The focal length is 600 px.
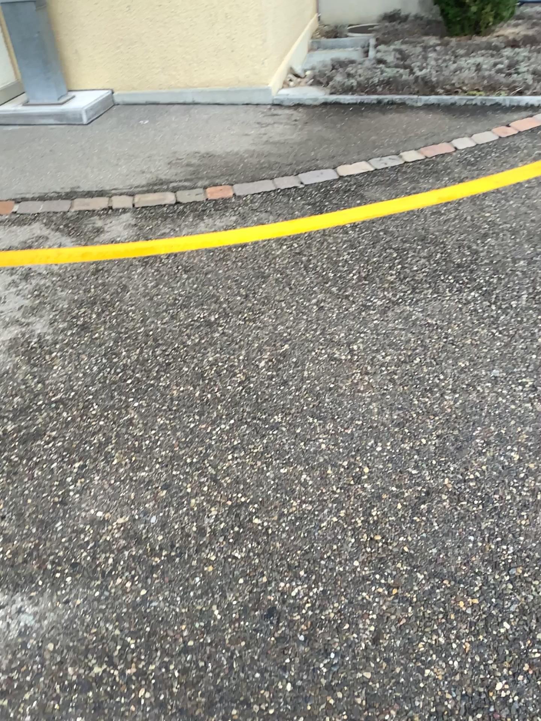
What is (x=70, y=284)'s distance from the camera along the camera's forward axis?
9.36 feet

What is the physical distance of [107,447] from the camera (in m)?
1.99

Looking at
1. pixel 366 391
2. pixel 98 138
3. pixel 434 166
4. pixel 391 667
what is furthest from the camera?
pixel 98 138

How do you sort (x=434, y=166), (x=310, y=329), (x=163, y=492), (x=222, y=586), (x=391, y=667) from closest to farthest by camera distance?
(x=391, y=667) < (x=222, y=586) < (x=163, y=492) < (x=310, y=329) < (x=434, y=166)

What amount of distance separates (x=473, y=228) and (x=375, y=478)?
6.09 feet

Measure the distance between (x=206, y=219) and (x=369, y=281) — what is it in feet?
3.55

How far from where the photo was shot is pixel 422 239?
3.10m

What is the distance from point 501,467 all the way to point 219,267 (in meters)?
1.63

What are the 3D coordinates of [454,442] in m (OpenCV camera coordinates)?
(0.61, 0.29, 1.96)

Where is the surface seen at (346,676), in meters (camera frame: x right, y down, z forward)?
(0.18, 0.75, 1.38)

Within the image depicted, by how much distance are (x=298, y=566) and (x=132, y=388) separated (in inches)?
37.9

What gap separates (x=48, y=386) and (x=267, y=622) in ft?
4.14

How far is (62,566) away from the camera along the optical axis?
164 centimetres

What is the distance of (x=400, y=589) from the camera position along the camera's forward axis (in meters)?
1.55

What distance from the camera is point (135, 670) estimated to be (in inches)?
55.4

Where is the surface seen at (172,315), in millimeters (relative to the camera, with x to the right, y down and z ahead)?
(-423, -162, 2596)

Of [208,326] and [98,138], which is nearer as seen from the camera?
[208,326]

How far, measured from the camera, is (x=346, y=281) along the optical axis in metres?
2.78

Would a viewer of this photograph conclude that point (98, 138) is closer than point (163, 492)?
No

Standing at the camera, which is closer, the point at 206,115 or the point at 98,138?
the point at 98,138

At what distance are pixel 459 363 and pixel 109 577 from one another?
1.45 meters

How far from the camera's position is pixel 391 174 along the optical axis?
3781 mm

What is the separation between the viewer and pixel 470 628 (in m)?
1.46
